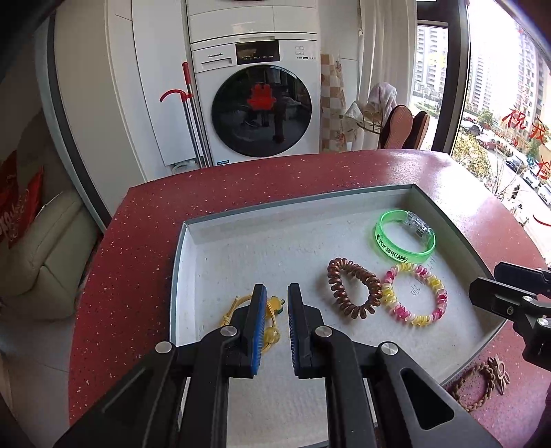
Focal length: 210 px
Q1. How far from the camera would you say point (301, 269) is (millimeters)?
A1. 198 millimeters

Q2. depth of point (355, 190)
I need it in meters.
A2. 0.231 meters

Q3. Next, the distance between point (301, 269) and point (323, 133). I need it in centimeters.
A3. 116.0 centimeters

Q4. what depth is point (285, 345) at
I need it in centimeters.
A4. 14.9 centimeters

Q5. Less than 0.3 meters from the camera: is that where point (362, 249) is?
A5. Yes

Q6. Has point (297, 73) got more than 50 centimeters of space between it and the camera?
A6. Yes

